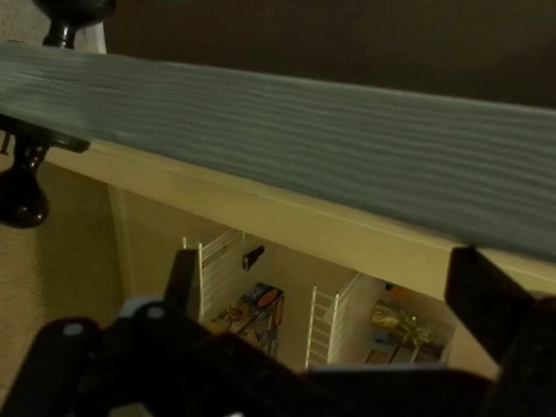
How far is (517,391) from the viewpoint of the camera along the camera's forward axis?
0.271ft

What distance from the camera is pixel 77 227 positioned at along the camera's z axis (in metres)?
1.477

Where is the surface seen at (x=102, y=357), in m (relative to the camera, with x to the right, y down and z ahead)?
(-0.041, 0.035, 0.106)

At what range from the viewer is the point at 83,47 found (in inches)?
52.15

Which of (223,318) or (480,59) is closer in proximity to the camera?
(480,59)

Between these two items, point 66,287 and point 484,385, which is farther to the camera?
point 66,287

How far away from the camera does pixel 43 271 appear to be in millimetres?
1420

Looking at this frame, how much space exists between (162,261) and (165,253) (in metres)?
0.044

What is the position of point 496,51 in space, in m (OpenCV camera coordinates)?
(0.364, -0.264, 0.817)

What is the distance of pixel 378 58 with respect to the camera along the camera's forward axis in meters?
0.916

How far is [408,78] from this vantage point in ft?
2.966

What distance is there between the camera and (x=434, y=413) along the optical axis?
3.42 inches

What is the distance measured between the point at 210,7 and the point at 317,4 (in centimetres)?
27.4

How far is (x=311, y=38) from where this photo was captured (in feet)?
3.180

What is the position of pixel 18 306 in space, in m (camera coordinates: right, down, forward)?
(-0.807, 0.306, 1.375)

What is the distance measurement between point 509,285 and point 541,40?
79.4 cm

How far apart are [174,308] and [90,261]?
1.585 metres

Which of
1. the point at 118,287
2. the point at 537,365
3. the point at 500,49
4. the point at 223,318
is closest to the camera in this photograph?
the point at 537,365

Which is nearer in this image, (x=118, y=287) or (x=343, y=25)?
(x=343, y=25)

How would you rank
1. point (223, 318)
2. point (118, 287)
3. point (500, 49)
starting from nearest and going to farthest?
point (500, 49)
point (223, 318)
point (118, 287)

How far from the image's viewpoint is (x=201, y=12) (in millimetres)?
1084

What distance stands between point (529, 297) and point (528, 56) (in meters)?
0.796

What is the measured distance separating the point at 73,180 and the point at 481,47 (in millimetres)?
1165
